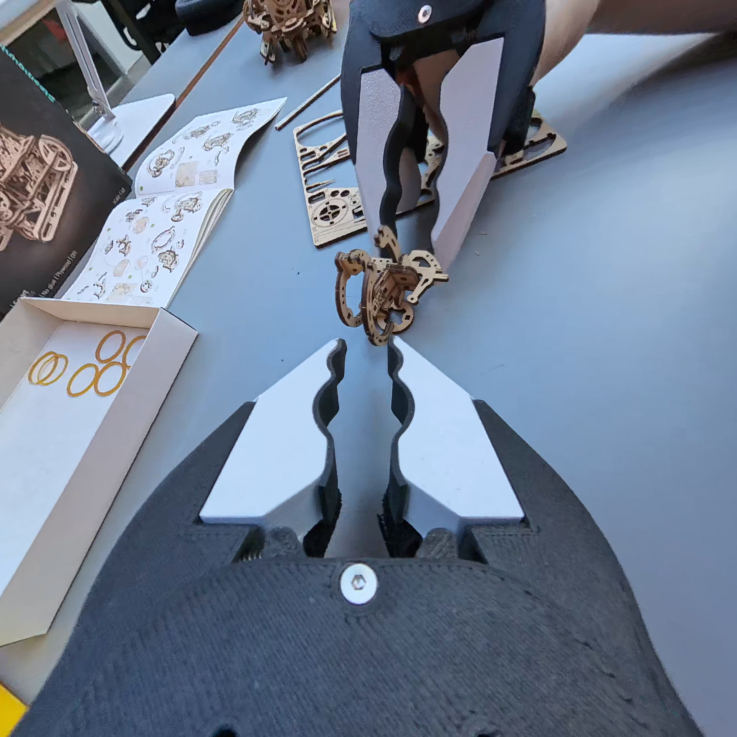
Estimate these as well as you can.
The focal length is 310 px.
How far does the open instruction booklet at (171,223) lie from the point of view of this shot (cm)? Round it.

Depth: 29 cm.

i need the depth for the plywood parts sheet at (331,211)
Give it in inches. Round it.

Maybe 10 in.

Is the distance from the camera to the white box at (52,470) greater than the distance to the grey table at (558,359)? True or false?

true

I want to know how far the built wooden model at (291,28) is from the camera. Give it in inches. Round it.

It's roughly 14 in from the lens.

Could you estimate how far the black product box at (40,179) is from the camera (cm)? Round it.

I'd estimate 29 cm.

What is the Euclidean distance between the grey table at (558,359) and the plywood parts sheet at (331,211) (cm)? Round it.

The distance is about 19 cm.

